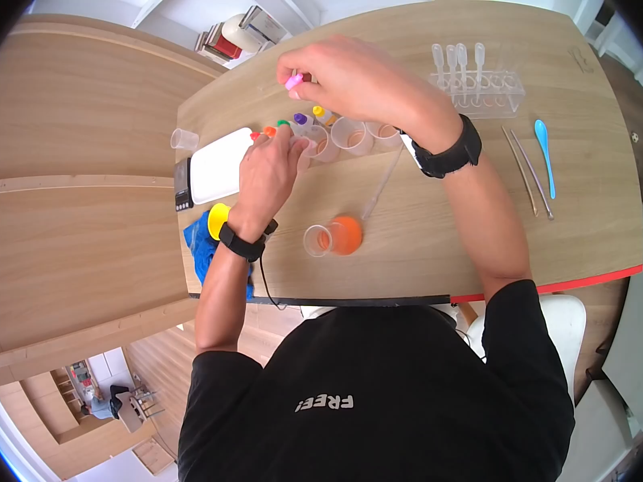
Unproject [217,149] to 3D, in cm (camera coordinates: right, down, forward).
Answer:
(-23.4, -20.8, 49.7)

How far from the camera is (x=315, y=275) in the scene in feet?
1.487

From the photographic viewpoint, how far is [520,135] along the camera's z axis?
26.7 centimetres

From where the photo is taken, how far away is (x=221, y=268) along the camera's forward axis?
32.0 centimetres

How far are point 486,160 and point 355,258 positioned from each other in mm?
270

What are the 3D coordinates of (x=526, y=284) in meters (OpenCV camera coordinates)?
(0.254, 0.052, 0.223)

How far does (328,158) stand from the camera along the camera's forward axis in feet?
1.359

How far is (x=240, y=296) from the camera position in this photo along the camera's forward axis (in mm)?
342

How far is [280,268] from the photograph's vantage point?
1.557ft

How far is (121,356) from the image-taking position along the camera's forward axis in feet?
7.671

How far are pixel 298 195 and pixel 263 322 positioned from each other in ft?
3.926

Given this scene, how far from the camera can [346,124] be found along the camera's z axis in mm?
394

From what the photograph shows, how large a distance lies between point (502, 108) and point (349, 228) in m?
0.331

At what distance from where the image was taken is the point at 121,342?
0.583m

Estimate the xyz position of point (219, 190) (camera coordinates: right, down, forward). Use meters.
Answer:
(-0.224, -0.112, 0.504)

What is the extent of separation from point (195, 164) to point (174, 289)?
1.518 ft

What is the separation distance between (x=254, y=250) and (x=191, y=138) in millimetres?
445

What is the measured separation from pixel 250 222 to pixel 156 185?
671mm
